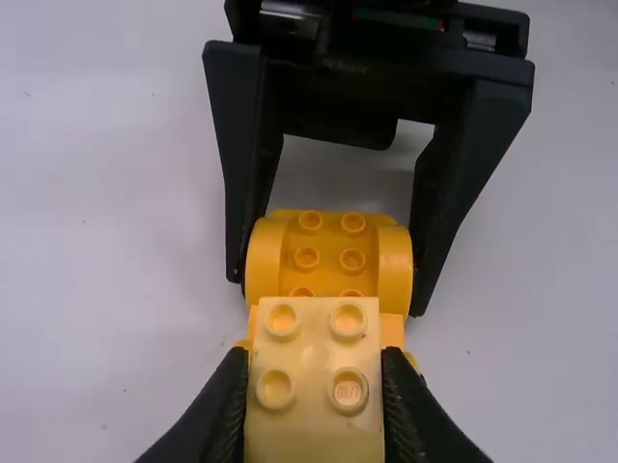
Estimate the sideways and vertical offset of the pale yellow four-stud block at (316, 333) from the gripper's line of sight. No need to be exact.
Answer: Left 0 cm, up 1 cm
